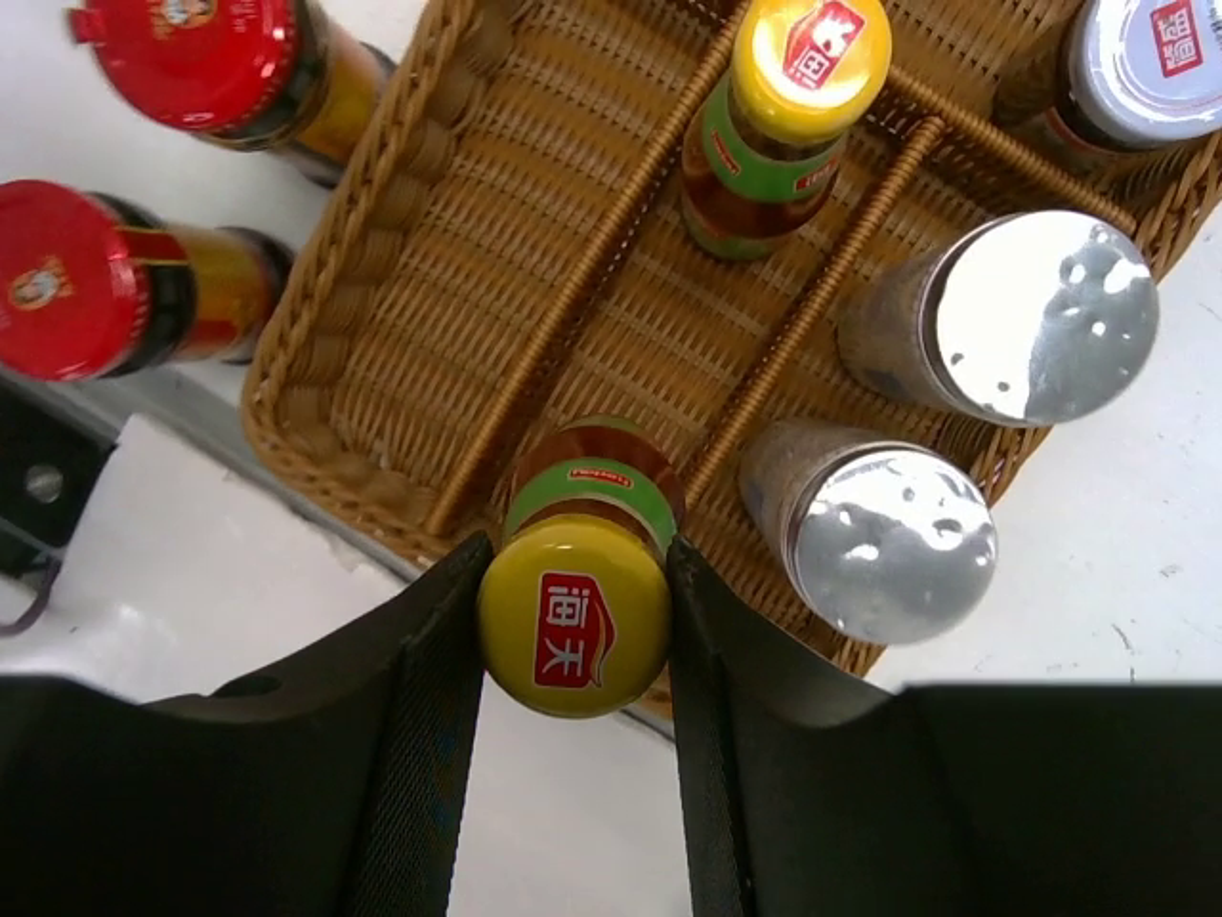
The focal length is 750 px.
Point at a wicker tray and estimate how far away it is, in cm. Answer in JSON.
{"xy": [499, 285], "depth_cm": 35.9}
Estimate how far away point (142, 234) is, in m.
0.25
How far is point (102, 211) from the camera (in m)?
0.24
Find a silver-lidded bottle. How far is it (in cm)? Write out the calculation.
Location: (881, 533)
Edges: (834, 627), (889, 440)
Size in the image = √((889 − 834)² + (627 − 440)²) = 195 px
True size ≈ 5.6 cm
Depth = focal length × true size / size in the image = 750 × 5.6 / 195 = 21.5 cm
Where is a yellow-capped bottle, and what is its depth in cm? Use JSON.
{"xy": [812, 58], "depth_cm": 15.6}
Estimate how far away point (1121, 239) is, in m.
0.19
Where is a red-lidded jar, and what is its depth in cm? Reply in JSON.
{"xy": [111, 291], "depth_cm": 24.4}
